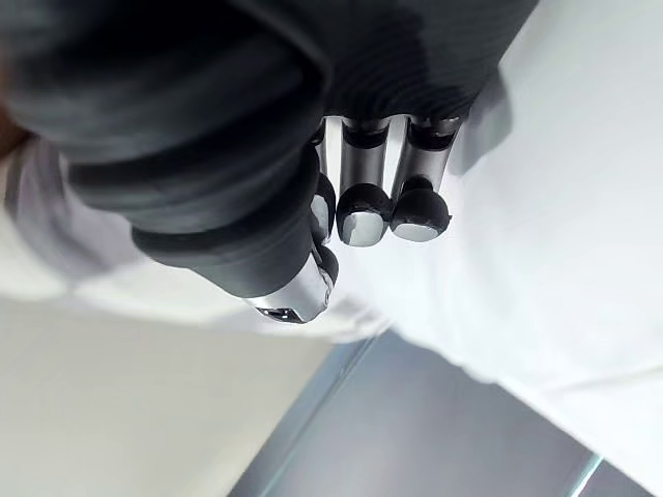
Is it the case that the spot at pixel (274, 264) is closer to the camera than the spot at pixel (416, 113)? -> Yep.
Is it the case that the spot at pixel (349, 59) is closer to the camera than the spot at pixel (153, 138)? -> Nope.
From the camera, how far is the spot at pixel (379, 20) in centimetres? Tell me briefly. -> I'd estimate 6.4 centimeters.
How much distance separates the camera from the spot at pixel (219, 233) in centimetres? Tell me briefly. -> Depth: 6.2 centimeters.
So how far is the spot at pixel (219, 233) from the spot at pixel (274, 264) in centimetres? Tell me briefly. -> My estimate is 2.1 centimeters.
